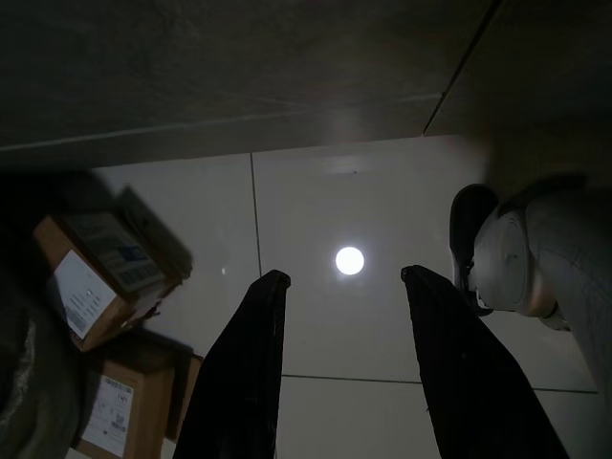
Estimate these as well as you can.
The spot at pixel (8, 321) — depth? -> 52.2 centimeters
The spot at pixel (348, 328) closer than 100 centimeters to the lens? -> yes
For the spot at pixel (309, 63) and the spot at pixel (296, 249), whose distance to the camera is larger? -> the spot at pixel (296, 249)
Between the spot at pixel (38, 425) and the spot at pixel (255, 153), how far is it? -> 53.1 centimeters
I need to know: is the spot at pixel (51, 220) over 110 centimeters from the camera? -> no
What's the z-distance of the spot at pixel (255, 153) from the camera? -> 65.7 centimeters
